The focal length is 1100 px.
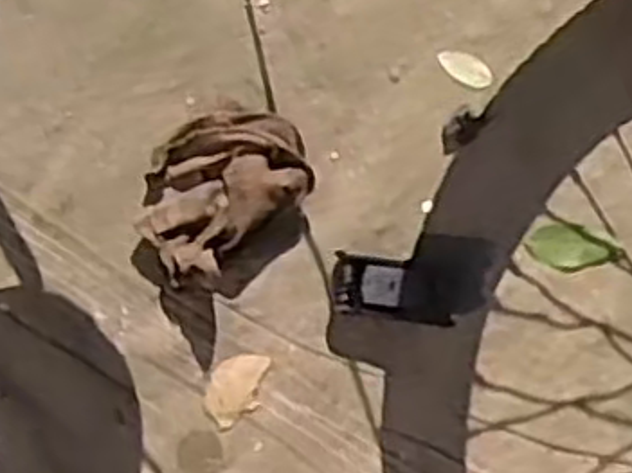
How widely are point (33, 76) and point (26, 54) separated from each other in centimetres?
1.6

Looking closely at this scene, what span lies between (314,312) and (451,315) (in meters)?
0.095

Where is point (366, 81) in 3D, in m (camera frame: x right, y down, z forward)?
(0.035, -0.109, 0.773)

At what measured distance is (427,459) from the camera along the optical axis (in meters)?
0.784

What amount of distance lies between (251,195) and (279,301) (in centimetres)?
8.6

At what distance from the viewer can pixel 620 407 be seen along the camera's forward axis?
2.619ft

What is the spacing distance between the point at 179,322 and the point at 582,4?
1.184 ft

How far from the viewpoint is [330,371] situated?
0.772m

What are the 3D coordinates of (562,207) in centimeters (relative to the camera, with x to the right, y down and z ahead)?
(17.3, -2.1, 79.2)

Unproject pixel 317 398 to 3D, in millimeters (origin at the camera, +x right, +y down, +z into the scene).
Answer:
(1, 112, 771)

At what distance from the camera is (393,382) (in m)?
0.781

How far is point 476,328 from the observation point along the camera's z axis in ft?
2.567

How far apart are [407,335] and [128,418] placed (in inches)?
7.94

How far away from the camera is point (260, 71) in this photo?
2.515 ft

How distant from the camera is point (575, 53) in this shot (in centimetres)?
78.4

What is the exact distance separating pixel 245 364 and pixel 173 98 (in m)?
0.191

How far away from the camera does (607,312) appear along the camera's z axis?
796mm

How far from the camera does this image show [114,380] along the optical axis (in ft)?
2.469
